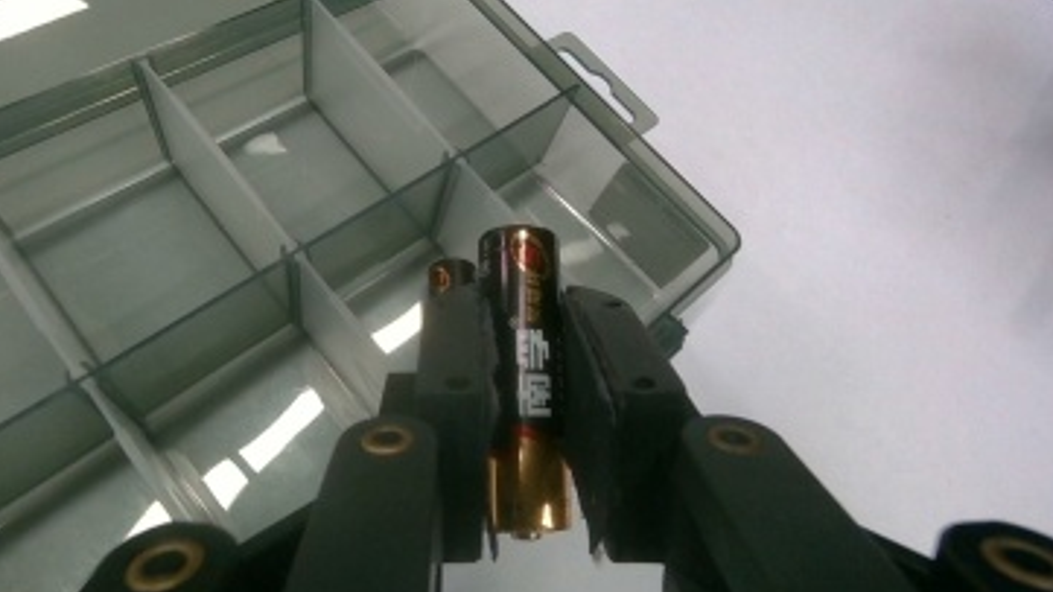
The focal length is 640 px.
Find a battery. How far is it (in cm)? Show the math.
Pixel: (517, 252)
Opposite edges: (517, 225), (531, 537)
Size in pixels = sqrt((531 - 517)**2 + (537 - 225)**2) = 312 px
Actual size ~ 5.2 cm
Distance from the camera = focal length * actual size / size in pixels = 640 * 5.2 / 312 = 10.7 cm
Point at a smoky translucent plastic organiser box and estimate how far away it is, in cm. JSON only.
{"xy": [141, 252], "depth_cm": 17.4}
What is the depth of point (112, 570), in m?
0.056
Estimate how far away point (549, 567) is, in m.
0.165
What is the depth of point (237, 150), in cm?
19.3
